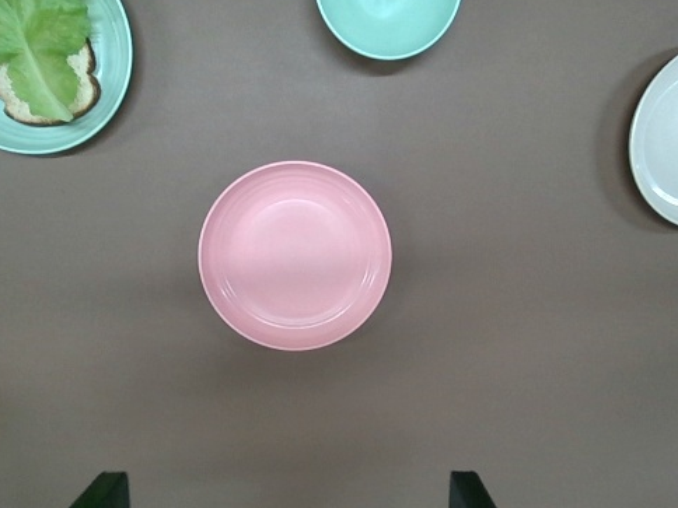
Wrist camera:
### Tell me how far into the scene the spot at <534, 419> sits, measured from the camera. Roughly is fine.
64 cm

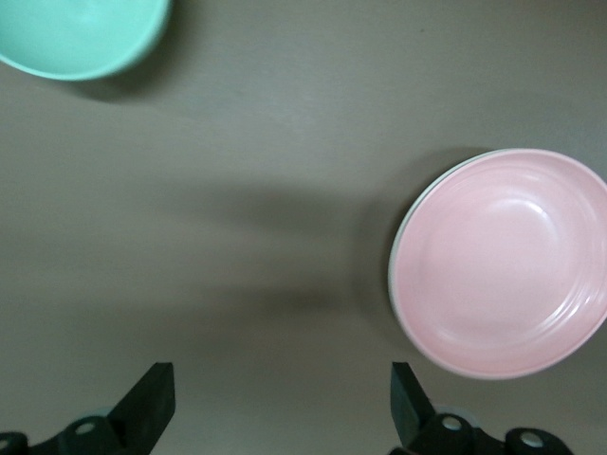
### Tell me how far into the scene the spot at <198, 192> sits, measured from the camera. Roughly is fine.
30 cm

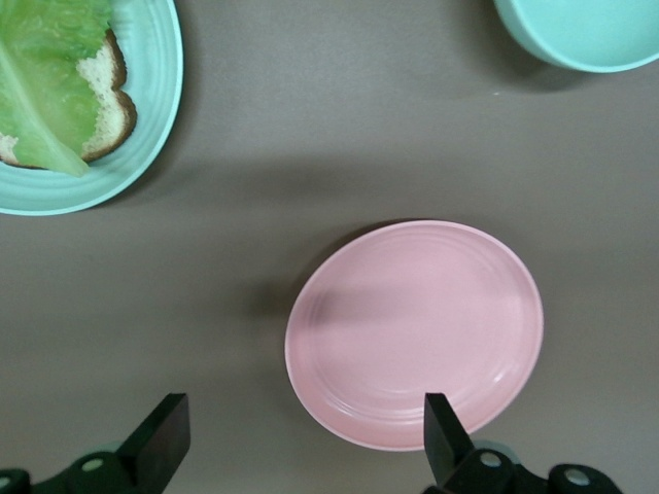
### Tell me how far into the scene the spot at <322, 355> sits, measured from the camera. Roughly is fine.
32 cm

